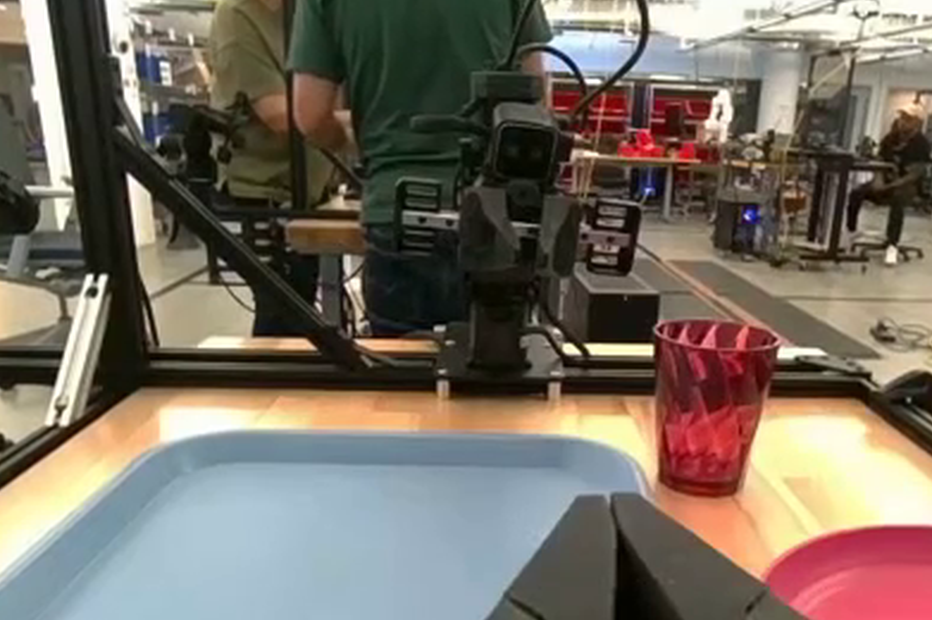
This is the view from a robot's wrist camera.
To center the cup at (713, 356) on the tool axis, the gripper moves 11 centimeters right and 10 centimeters down.
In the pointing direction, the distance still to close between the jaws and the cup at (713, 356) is 40 centimeters.
